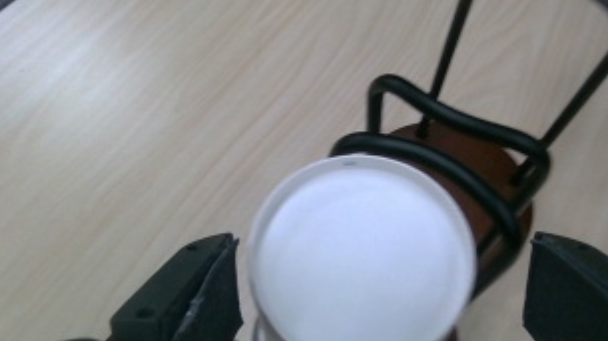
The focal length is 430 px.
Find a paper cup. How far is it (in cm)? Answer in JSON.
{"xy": [363, 266], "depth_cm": 10.9}
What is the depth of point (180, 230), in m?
0.259
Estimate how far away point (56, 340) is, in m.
0.233
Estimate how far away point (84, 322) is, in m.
0.237
